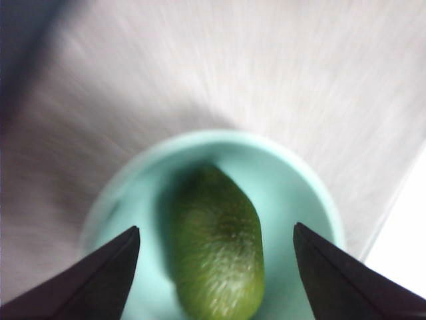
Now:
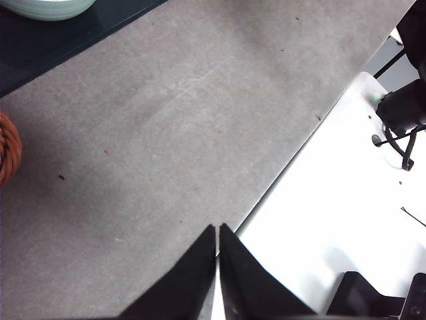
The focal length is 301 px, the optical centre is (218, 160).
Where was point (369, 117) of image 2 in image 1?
out of view
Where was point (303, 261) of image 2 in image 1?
out of view
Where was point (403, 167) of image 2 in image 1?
out of view
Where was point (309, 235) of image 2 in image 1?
out of view
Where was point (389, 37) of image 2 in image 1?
out of view
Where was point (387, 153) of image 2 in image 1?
out of view
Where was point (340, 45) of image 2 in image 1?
out of view
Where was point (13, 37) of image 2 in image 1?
out of view
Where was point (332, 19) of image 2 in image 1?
out of view
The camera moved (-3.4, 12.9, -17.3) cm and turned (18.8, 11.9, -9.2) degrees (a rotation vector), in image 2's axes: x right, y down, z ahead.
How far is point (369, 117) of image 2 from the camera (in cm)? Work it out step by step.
Same point in image 1: out of view, so can't triangulate
Depth: about 46.2 cm
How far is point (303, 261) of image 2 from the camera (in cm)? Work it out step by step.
Same point in image 1: out of view, so can't triangulate
Depth: about 33.7 cm
